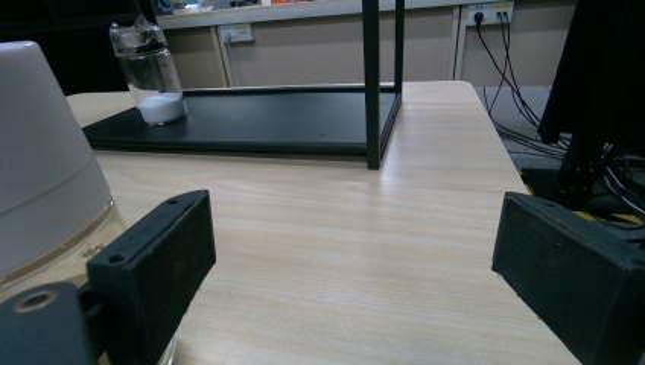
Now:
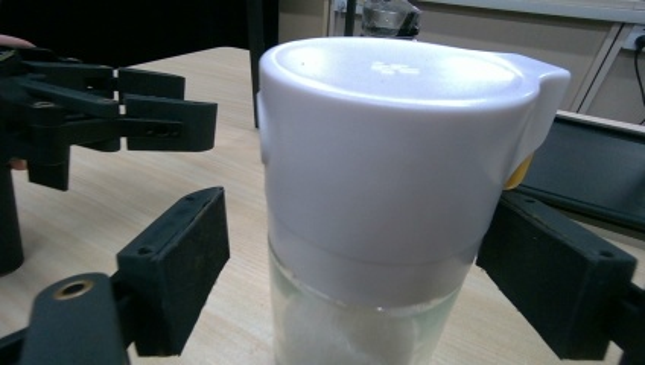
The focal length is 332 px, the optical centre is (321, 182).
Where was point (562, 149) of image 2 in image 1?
[302, 110]
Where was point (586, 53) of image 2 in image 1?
[444, 35]
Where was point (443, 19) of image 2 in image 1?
[320, 29]
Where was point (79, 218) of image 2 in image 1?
out of view
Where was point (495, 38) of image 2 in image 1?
hidden
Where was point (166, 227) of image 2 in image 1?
on the gripper
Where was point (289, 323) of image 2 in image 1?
out of view
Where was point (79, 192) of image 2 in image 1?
out of view
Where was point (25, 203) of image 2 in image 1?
out of view
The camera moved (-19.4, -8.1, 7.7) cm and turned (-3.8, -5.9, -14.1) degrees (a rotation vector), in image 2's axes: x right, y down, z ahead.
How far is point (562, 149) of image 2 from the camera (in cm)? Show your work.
Match in image 1: (302, 110)
Lens distortion: small
With the camera's turn undone = (302, 110) rotated by (3.8, 5.9, 14.1) degrees = (357, 88)
Shift in x = 357 - 562 = -205 px
Pixels from centre = 357 - 321 = 36 px
Depth = (focal length * move right - pixels from centre * move ahead) / shift = (332 * (-19.4) - 36 * 7.7) / (-205) = (-6440.8 - 277.2) / (-205) = -6718 / (-205) = 32.8 cm
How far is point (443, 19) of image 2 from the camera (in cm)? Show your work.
Match in image 1: (320, 29)
Lens distortion: small
With the camera's turn undone = (320, 29) rotated by (3.8, 5.9, 14.1) degrees = (396, 9)
Shift in x = 396 - 443 = -47 px
Pixels from centre = 396 - 321 = 75 px
Depth = (focal length * move right - pixels from centre * move ahead) / shift = (332 * (-19.4) - 75 * 7.7) / (-47) = (-6440.8 - 577.5) / (-47) = -7018.3 / (-47) = 149.3 cm
